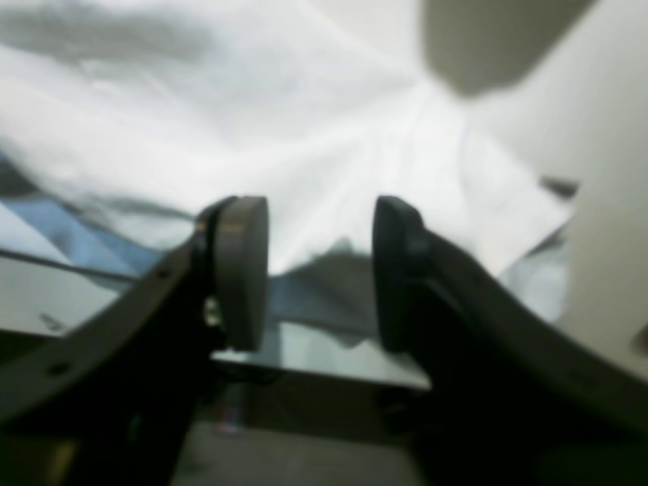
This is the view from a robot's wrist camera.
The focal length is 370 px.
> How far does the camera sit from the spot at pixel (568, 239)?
That's 21.0 centimetres.
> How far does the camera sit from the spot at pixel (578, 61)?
That's 20.3 centimetres.
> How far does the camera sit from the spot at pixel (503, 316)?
That's 6.7 centimetres.
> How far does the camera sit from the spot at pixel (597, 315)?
That's 21.3 centimetres.
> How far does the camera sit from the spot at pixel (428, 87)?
That's 19.7 centimetres.
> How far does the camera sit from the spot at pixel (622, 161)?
That's 20.7 centimetres.
